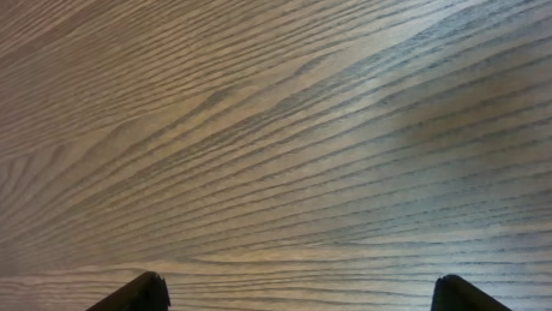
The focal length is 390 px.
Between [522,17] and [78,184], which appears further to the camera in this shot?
[78,184]

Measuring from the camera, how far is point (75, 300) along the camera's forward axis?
41.5cm

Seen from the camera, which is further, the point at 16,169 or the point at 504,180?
the point at 16,169

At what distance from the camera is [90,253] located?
383 mm

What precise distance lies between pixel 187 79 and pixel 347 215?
14.6cm

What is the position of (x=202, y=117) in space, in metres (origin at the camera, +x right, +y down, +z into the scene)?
(-0.052, -0.028, 0.283)

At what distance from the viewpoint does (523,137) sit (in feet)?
0.639

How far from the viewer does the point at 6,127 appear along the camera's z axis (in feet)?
1.283

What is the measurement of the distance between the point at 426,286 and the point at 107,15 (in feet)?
0.974

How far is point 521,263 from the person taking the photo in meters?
0.211

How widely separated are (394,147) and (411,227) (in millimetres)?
51

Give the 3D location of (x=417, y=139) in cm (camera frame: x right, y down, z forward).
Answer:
(8.2, -0.9, 22.0)

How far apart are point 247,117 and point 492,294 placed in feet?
0.616

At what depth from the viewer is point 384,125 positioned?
22.6cm

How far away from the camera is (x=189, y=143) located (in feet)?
0.967

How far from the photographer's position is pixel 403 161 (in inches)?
8.91

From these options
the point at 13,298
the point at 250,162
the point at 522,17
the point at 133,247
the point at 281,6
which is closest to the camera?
the point at 522,17

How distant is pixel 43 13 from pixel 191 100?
15.8cm

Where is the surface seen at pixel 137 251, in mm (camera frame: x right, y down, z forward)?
(-122, 85, 352)

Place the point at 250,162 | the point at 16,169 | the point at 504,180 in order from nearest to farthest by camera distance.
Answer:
the point at 504,180 → the point at 250,162 → the point at 16,169

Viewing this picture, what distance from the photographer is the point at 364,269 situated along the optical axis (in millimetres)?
256

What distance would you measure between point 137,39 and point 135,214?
0.146 metres

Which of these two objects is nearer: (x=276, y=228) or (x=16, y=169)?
(x=276, y=228)
